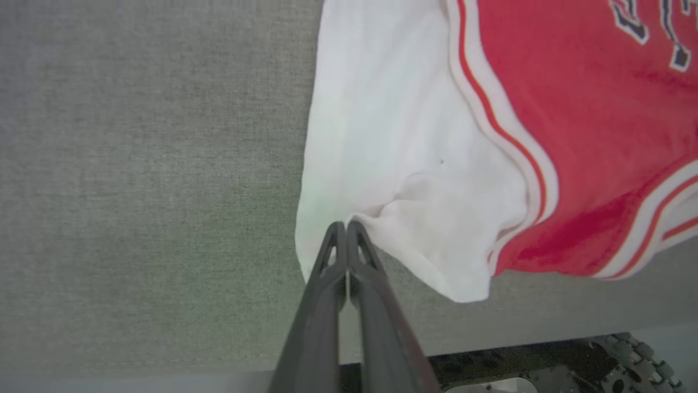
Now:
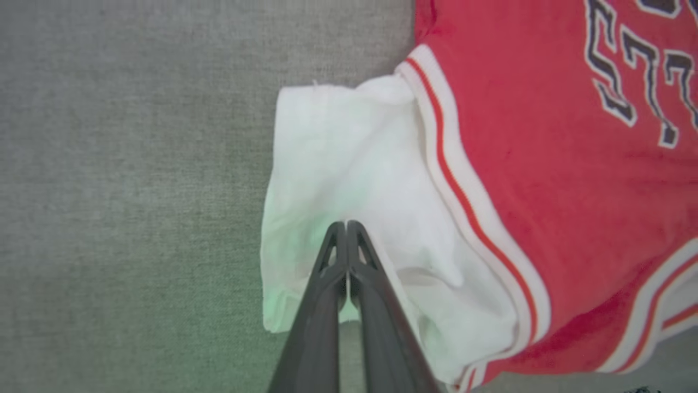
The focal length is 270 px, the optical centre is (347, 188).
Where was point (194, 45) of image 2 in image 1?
out of view
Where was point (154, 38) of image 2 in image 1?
out of view
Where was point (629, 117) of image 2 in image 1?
[641, 35]
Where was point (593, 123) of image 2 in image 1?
[606, 40]
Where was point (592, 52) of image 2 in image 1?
out of view
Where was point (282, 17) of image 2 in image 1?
out of view
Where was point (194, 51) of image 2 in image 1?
out of view
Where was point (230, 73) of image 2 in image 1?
out of view
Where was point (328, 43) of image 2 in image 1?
out of view
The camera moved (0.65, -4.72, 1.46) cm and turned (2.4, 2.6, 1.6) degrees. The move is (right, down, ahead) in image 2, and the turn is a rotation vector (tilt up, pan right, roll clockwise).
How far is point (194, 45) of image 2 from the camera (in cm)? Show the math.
Match in image 1: out of view, so can't triangulate
Depth by eye ≈ 12.4 cm
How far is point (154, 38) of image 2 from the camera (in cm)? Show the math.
Match in image 1: out of view, so can't triangulate
Depth by eye ≈ 12.2 cm
